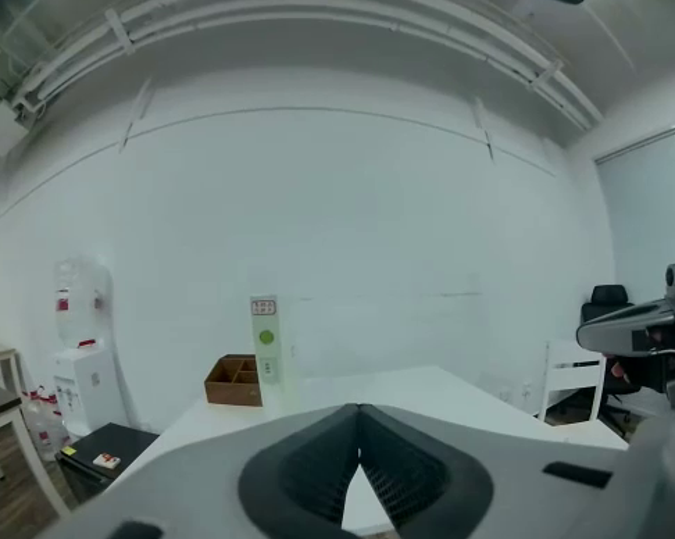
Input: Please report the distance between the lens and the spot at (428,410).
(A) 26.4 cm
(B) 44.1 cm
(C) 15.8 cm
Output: (B) 44.1 cm
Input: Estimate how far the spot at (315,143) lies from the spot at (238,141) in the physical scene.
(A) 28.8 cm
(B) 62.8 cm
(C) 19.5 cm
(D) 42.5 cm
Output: (D) 42.5 cm
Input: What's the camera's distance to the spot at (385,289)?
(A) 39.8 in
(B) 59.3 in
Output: (A) 39.8 in
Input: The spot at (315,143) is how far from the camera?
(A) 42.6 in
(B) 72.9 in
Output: (A) 42.6 in
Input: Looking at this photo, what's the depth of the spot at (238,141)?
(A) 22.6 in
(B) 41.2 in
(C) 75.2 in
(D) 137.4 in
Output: (B) 41.2 in
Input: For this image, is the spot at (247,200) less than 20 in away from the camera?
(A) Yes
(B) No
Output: (B) No
